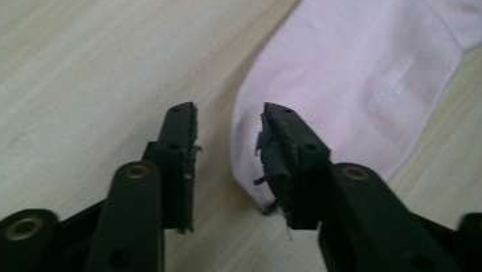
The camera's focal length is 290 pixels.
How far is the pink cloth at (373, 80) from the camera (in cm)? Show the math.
Actual size ~ 8.0 cm
Edge pixels: (285, 23), (428, 116)
Apparent size = sqrt((428 - 285)**2 + (116 - 23)**2) = 171 px
Depth = focal length * actual size / apparent size = 290 * 8.0 / 171 = 13.6 cm
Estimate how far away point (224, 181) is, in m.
0.12
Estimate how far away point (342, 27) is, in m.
0.14
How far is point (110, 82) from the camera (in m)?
0.13
